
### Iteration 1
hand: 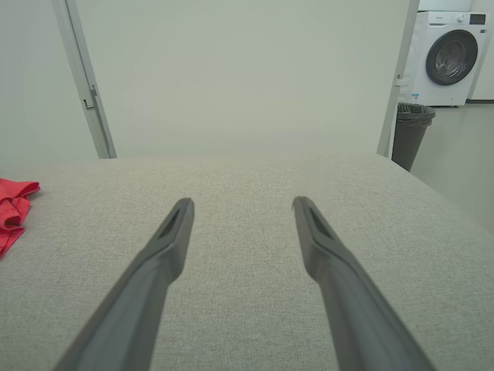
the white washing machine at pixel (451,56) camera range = 242.7 cm.
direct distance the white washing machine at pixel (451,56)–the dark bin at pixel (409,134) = 200.8 cm.
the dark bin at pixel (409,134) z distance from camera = 116.4 cm.
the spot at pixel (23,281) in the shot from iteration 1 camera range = 26.6 cm.
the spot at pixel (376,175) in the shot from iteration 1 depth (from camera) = 47.9 cm.

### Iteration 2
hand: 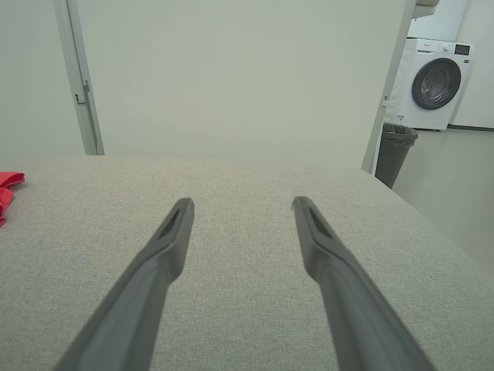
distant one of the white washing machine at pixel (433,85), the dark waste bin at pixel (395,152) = The white washing machine.
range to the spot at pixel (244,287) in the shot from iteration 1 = 26.5 cm.

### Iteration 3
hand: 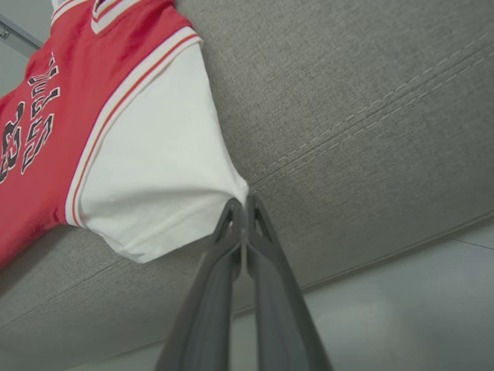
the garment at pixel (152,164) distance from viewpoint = 13.5 cm.
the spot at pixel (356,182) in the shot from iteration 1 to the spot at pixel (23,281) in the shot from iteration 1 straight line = 48.2 cm.
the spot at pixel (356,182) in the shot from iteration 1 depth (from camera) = 44.2 cm.
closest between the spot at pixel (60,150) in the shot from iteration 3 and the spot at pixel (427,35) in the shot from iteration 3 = The spot at pixel (427,35) in the shot from iteration 3.
